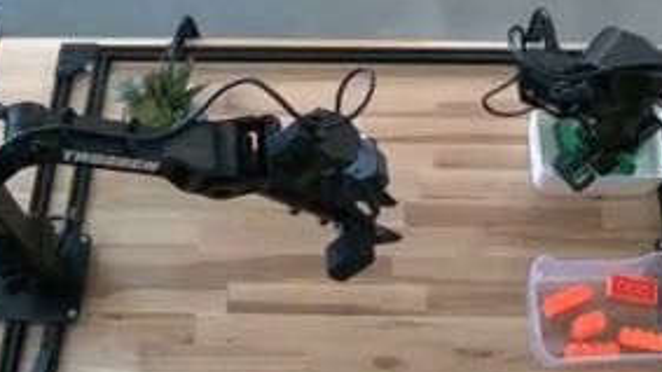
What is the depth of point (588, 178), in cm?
94.9
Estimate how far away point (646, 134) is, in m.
0.958
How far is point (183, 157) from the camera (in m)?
0.733
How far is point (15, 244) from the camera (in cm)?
87.0
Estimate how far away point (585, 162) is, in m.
0.951
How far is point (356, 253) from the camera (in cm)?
80.3
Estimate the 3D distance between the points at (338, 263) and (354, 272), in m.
0.022
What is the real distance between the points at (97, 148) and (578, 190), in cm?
58.7
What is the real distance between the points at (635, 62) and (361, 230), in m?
0.339
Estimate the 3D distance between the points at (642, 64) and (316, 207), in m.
0.377
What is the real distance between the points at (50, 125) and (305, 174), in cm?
24.7
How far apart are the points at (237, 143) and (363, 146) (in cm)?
14.6
